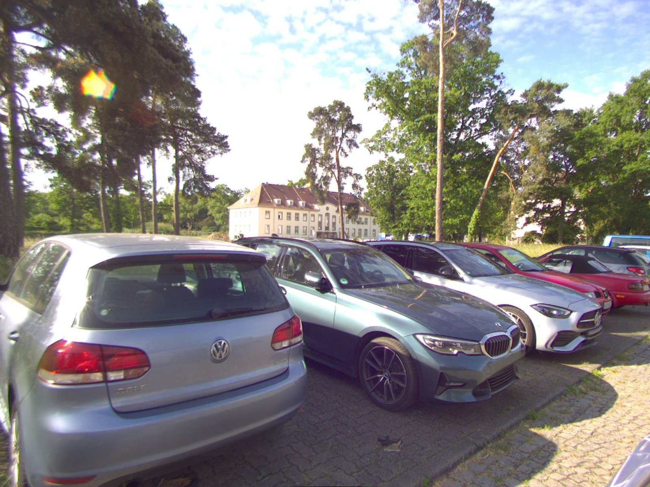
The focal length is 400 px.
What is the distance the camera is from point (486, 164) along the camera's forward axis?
171 ft

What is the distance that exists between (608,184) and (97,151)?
7425cm

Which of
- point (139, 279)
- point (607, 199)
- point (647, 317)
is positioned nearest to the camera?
point (139, 279)

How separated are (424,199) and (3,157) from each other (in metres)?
48.1

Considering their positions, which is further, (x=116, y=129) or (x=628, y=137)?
(x=628, y=137)

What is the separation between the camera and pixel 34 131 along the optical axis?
32.2 feet

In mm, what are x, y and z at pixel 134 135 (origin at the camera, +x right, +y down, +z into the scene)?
(-3577, -1964, 7645)

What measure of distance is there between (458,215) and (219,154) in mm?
29889

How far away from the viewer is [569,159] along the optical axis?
5405 centimetres

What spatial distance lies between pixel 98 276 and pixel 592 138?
61.4 metres

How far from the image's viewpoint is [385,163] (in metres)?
75.8

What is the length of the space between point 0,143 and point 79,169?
5016 mm

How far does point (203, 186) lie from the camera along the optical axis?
4748cm

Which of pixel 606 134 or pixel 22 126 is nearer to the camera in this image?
pixel 22 126

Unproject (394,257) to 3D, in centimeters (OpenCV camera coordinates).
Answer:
(95, 18, 548)

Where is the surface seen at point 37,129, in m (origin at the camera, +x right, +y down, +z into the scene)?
(-7.04, -2.69, 9.99)

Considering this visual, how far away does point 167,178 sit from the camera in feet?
141

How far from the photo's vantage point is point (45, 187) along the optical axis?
8.47 m

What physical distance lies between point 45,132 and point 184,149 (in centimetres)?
3902

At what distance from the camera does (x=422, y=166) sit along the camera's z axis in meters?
51.3

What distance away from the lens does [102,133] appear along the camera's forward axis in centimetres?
737

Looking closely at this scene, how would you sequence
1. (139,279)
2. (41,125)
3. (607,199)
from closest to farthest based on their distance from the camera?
(139,279) → (41,125) → (607,199)

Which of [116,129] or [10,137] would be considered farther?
[10,137]
